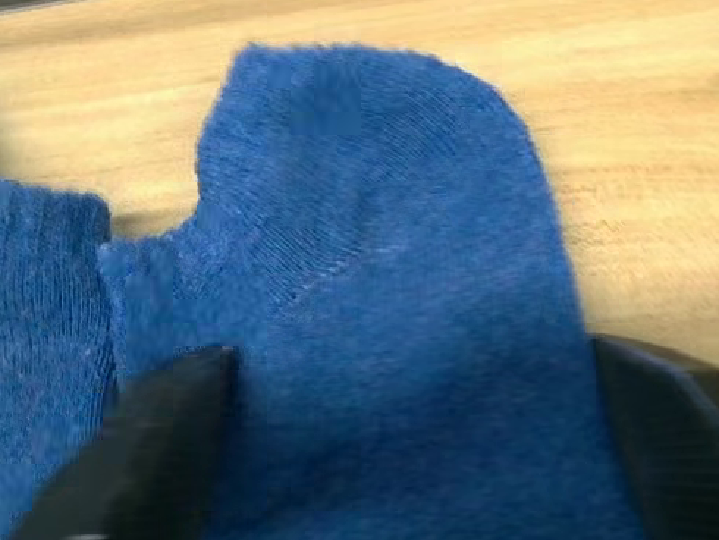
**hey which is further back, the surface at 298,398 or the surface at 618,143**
The surface at 618,143 is deeper.

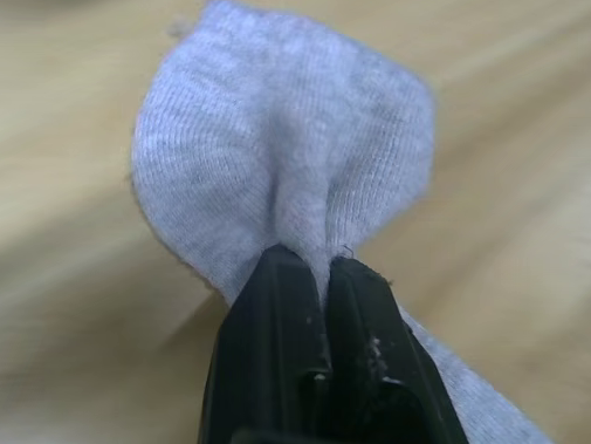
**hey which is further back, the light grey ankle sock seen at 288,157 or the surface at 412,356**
The light grey ankle sock seen at 288,157 is deeper.

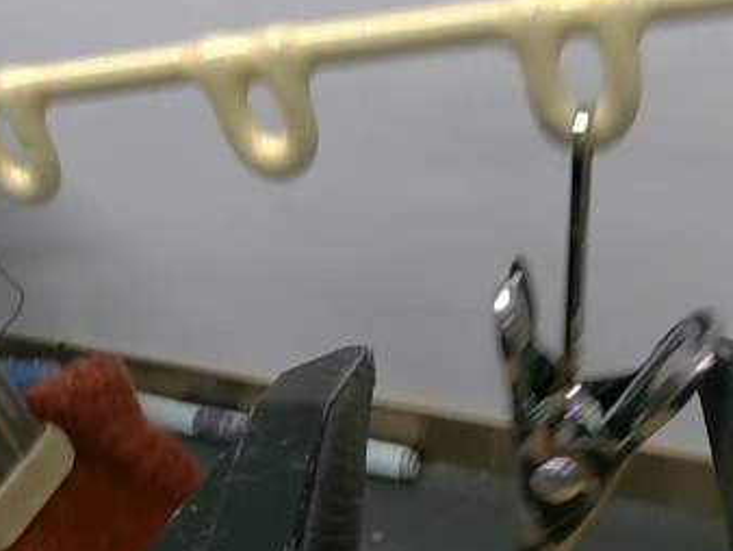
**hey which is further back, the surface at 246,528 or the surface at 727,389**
The surface at 727,389 is deeper.

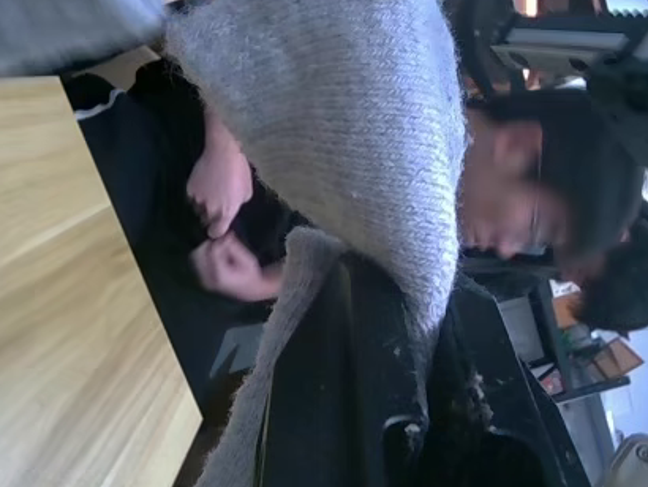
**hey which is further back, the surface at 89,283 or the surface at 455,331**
The surface at 89,283 is deeper.

